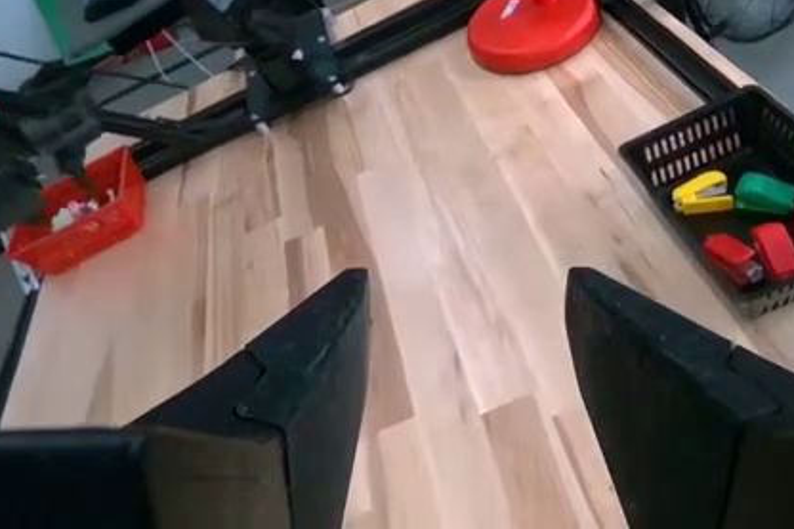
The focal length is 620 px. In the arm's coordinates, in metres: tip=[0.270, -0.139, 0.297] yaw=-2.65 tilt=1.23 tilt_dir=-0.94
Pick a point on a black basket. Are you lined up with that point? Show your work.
Black basket: at (693, 138)
Spot straight below the gripper: below the picture
Error right in the picture: about 0.110 m
Error up in the picture: about 0.304 m
Picture right, in the arm's axes = (cos(yaw), sin(yaw)) = (cos(-2.65), sin(-2.65)) = (-0.882, -0.472)
Picture up, in the arm's axes = (-sin(yaw), cos(yaw)) = (0.472, -0.882)
Move = error right * picture right + error up * picture up = 0.110 * (-0.882, -0.472) + 0.304 * (0.472, -0.882) = (0.046, -0.320) m
Target = tip + move = (0.270, -0.139) + (0.046, -0.320) = (0.316, -0.459) m
Distance to move = sqrt(0.046^2 + (-0.320)^2) = 0.323 m
Lined up (within 0.02 m)? 0.323 >= 0.02, so no
